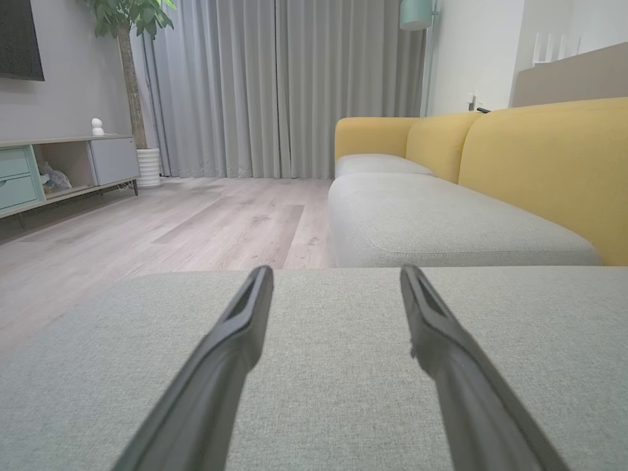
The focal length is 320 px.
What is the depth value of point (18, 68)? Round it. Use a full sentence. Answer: Relative to the camera, point (18, 68) sits at a depth of 194 centimeters.
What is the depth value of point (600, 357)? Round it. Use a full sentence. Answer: Relative to the camera, point (600, 357) sits at a depth of 26 centimeters.
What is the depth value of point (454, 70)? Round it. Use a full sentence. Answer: Relative to the camera, point (454, 70) sits at a depth of 245 centimeters.
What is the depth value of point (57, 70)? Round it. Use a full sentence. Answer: Relative to the camera, point (57, 70) sits at a depth of 232 centimeters.
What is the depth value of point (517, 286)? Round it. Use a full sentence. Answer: Relative to the camera, point (517, 286) sits at a depth of 39 centimeters.
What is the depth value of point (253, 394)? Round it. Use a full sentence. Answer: Relative to the camera, point (253, 394) sits at a depth of 24 centimeters.
